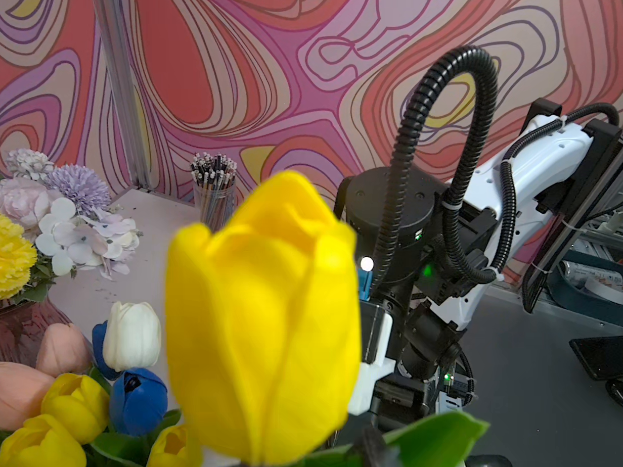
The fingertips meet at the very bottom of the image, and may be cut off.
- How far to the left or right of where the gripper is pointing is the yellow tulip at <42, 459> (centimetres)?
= left: 13.5
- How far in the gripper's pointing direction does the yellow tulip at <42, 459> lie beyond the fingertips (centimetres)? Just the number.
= 4.4
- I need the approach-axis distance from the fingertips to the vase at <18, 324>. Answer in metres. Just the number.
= 0.237
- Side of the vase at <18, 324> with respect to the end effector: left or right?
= left
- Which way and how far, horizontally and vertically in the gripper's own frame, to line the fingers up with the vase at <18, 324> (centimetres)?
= left: 32.5 / down: 14.0
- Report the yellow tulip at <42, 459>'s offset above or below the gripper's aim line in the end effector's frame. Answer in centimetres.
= down: 7.0
